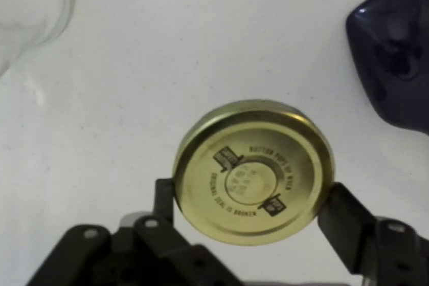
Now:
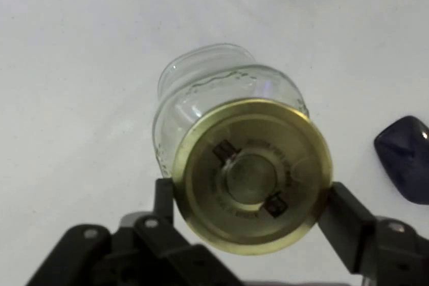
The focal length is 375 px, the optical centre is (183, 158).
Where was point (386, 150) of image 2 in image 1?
[365, 40]
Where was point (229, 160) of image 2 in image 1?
moved
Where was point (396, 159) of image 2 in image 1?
[375, 53]
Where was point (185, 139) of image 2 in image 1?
moved
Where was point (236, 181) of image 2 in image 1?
moved
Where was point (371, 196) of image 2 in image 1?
[333, 110]
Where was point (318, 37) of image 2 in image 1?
out of view
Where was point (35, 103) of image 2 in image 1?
out of view
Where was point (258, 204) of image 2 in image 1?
moved
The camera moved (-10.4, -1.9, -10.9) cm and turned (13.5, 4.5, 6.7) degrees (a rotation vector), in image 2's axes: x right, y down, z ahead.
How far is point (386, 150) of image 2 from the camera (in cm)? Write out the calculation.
Same point in image 1: (365, 40)
Lens distortion: small
Without the rotation = (365, 40) rotated by (-13.5, -4.5, -6.7) degrees = (313, 117)
Shift in x = 313 - 386 = -73 px
Pixels from centre = 313 - 183 = 130 px
Depth = (focal length × move right - pixels from centre × move ahead) / shift = (375 × (-10.4) - 130 × (-10.9)) / (-73) = (-3900 - (-1417)) / (-73) = -2483 / (-73) = 34.0 cm
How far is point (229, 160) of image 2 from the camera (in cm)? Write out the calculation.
Same point in image 1: it moved, so can't triangulate
Estimated depth ≈ 14.9 cm
